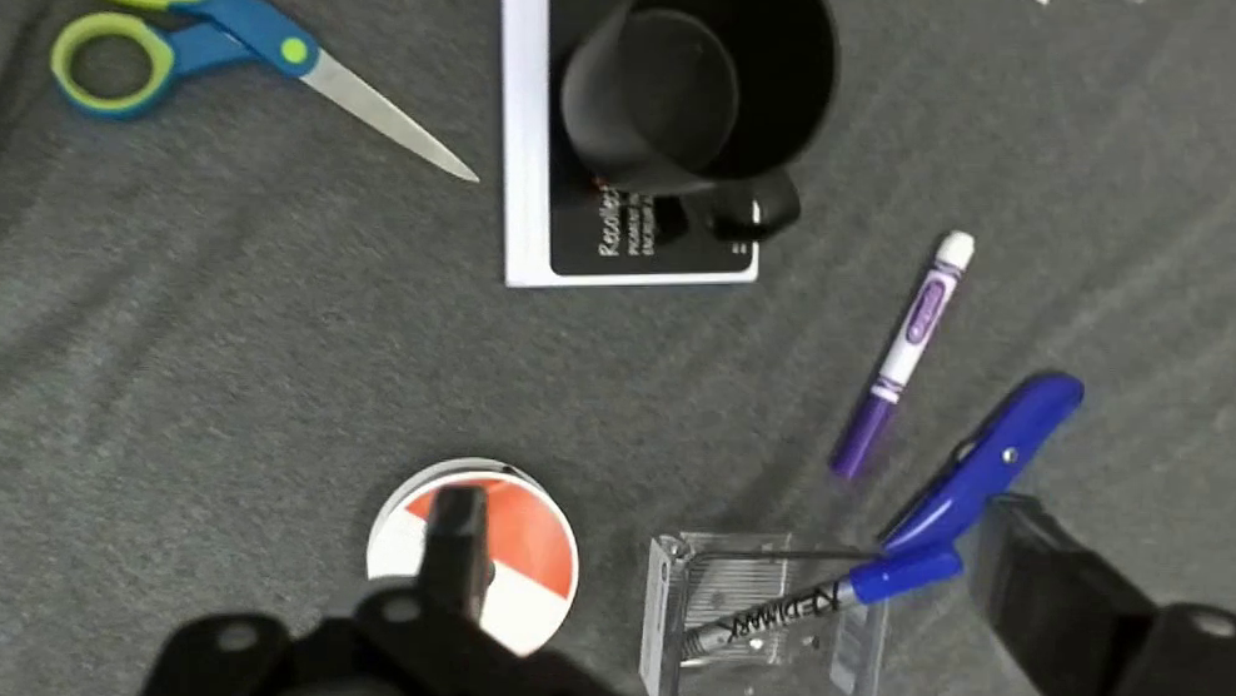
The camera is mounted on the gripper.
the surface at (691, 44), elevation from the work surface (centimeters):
4.2
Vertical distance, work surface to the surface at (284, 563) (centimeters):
0.0
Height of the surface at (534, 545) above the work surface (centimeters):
2.3
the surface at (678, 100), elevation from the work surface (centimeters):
4.1
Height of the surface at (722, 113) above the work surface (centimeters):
4.6
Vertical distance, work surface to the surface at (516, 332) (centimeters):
0.0
